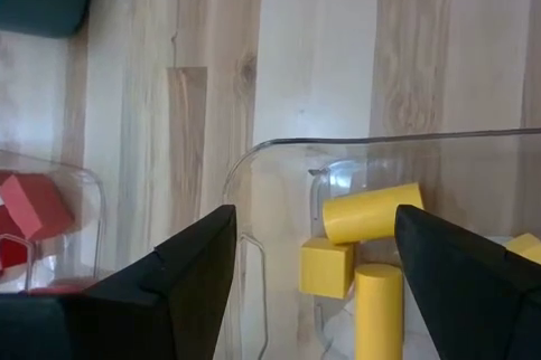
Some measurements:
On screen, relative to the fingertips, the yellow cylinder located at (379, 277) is lower.
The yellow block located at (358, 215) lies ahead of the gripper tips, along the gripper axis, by 10.5cm.
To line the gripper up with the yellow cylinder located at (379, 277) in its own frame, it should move 5.2cm right and 9.2cm down.
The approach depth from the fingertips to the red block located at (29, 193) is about 19.8cm.
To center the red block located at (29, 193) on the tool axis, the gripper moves 23.8cm left and 8.2cm down.
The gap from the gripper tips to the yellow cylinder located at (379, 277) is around 14.1cm.
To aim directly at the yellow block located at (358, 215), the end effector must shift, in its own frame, down.
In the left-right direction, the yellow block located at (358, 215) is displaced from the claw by 3.8cm right.
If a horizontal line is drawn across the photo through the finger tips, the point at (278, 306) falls below it.
